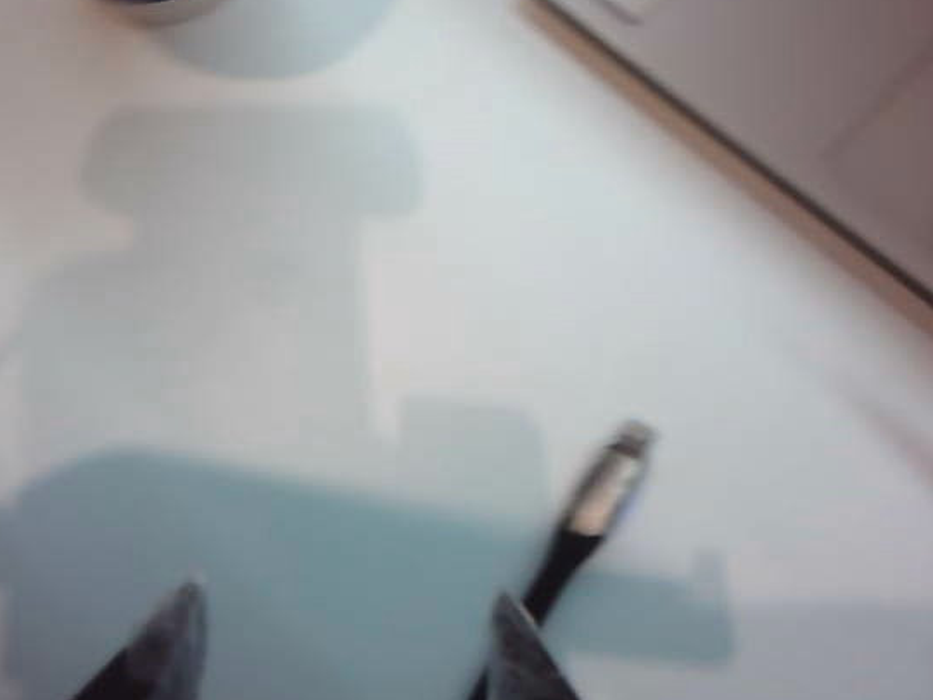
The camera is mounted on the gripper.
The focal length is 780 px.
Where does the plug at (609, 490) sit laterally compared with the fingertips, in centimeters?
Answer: right 4.9cm
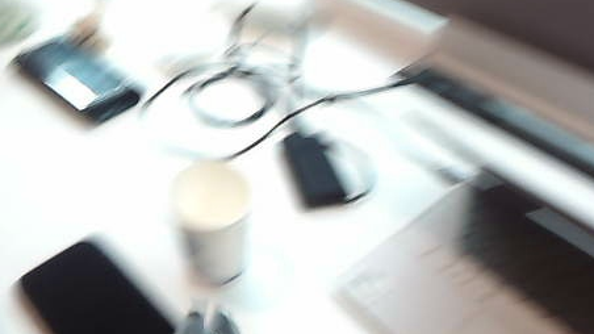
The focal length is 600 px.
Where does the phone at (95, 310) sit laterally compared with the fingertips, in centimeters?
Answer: left 12.8cm
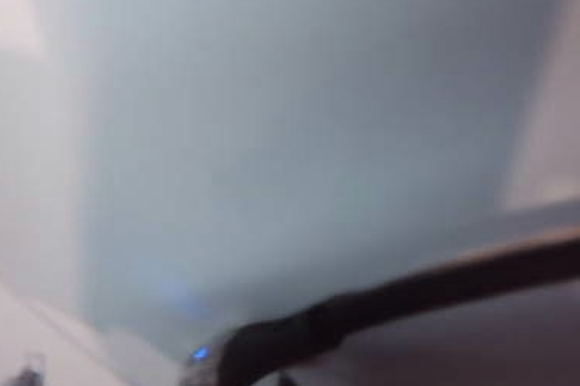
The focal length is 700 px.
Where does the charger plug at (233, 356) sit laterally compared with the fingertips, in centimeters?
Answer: right 1.1cm
